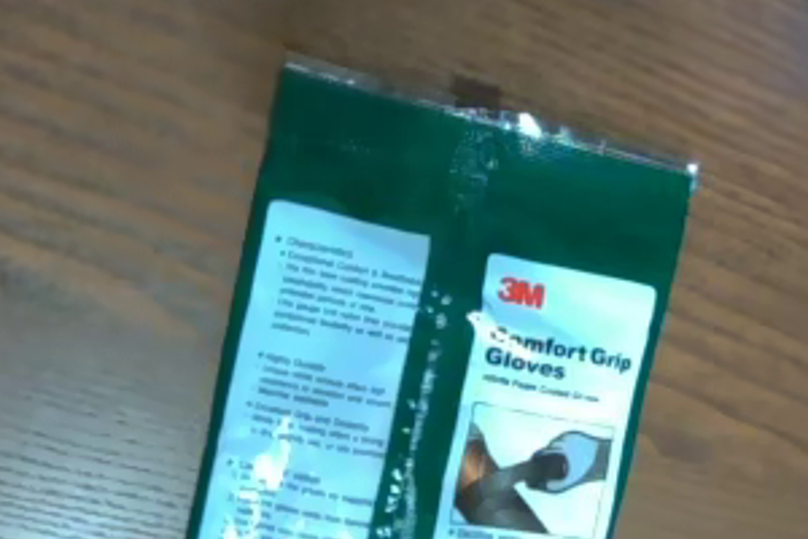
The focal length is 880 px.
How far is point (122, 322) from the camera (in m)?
0.265
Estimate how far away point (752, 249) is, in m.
0.315
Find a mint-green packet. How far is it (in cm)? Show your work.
Position in the image: (464, 238)
Edge pixels: (215, 417), (614, 508)
Apparent span = sqrt((614 - 215)^2 + (508 - 417)^2) = 409 px
Actual span ≈ 13.3 cm
Distance = focal length * actual span / apparent span = 880 * 13.3 / 409 = 28.6 cm
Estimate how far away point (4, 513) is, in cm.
26.1
